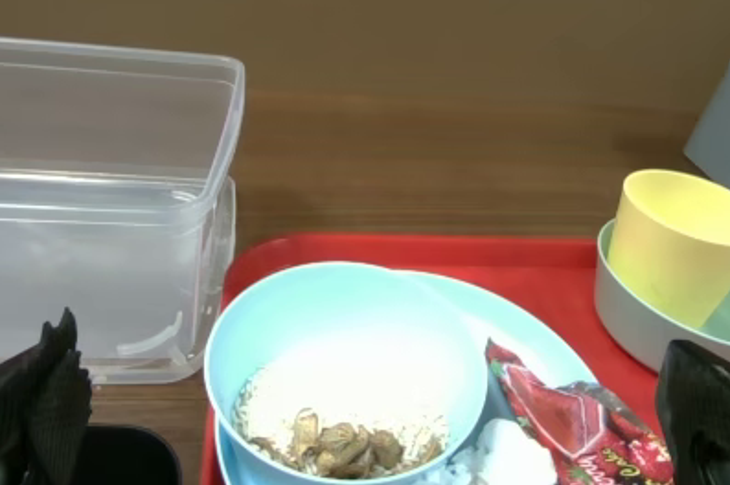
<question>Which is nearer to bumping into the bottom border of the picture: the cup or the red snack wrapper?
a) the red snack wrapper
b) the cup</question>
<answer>a</answer>
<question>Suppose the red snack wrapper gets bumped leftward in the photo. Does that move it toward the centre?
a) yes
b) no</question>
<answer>a</answer>
